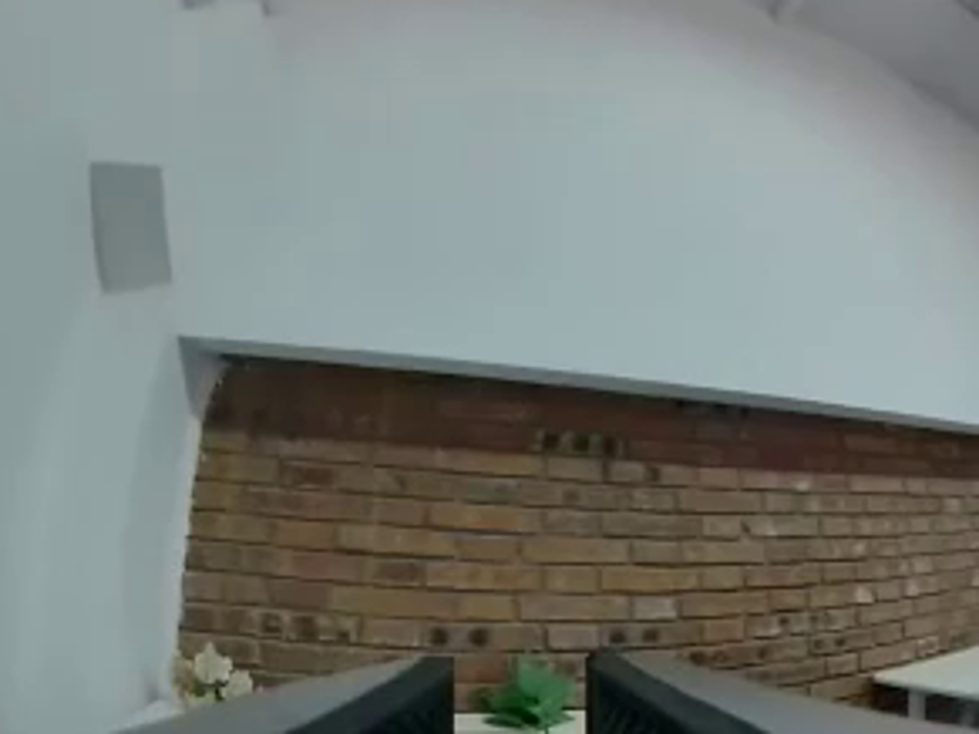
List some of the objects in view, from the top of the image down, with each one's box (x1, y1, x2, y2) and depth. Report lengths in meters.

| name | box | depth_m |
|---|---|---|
| gray box | [91, 162, 172, 293] | 0.699 |
| green leafy plant | [484, 657, 572, 731] | 0.838 |

